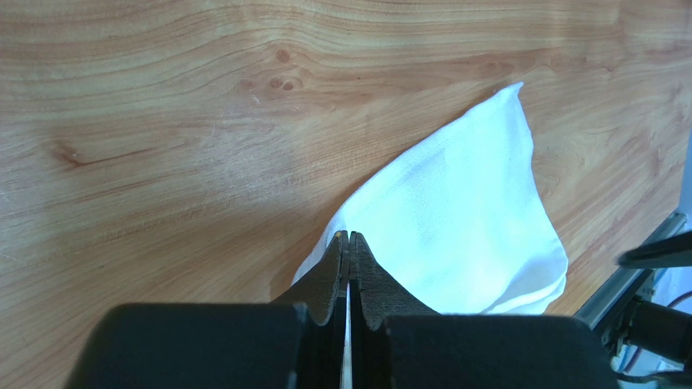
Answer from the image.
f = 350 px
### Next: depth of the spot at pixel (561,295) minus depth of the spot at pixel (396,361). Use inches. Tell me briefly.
The gap is 12.4 inches.

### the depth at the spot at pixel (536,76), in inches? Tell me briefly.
Approximately 9.8 inches.

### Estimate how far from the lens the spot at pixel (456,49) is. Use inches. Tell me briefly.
About 7.6 inches.

